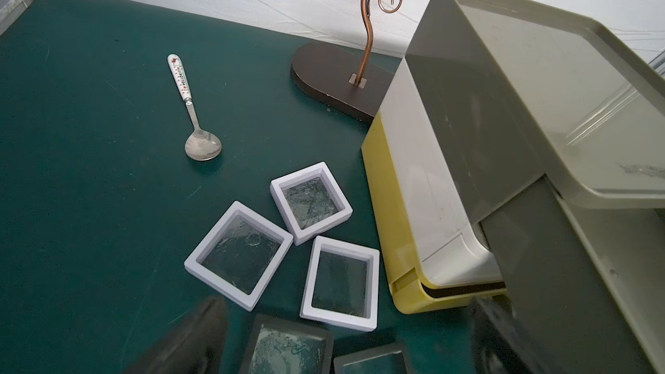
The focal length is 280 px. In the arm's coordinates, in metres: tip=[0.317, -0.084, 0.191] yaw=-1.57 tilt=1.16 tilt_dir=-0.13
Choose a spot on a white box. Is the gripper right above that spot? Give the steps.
White box: pixel (238, 213)
Going straight down, the gripper lands at: (290, 362)
Gap right in the image ≈ -0.067 m
Gap up in the image ≈ 0.114 m
Image right, in the arm's axes = (cos(yaw), sin(yaw)) = (cos(-1.57), sin(-1.57)) = (0.001, -1.000)
Image up, in the arm's axes = (-sin(yaw), cos(yaw)) = (1.000, 0.001)
Move = gap right · image right + gap up · image up = -0.067 · (0.001, -1.000) + 0.114 · (1.000, 0.001) = (0.114, 0.067) m
New position = tip + move = (0.317, -0.084) + (0.114, 0.067) = (0.431, -0.017) m
Length of the move = √(0.114² + 0.067²) = 0.132 m
Lined up (within 0.02 m)? 0.132 ≥ 0.02, so no
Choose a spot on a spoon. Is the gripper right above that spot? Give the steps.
Spoon: pixel (202, 143)
Going straight down, the gripper lands at: (290, 362)
Gap right in the image ≈ -0.121 m
Gap up in the image ≈ 0.183 m
Image right, in the arm's axes = (cos(yaw), sin(yaw)) = (cos(-1.57), sin(-1.57)) = (0.001, -1.000)
Image up, in the arm's axes = (-sin(yaw), cos(yaw)) = (1.000, 0.001)
Move = gap right · image right + gap up · image up = -0.121 · (0.001, -1.000) + 0.183 · (1.000, 0.001) = (0.183, 0.121) m
New position = tip + move = (0.317, -0.084) + (0.183, 0.121) = (0.500, 0.037) m
Length of the move = √(0.183² + 0.121²) = 0.219 m
Lined up (within 0.02 m)? 0.219 ≥ 0.02, so no
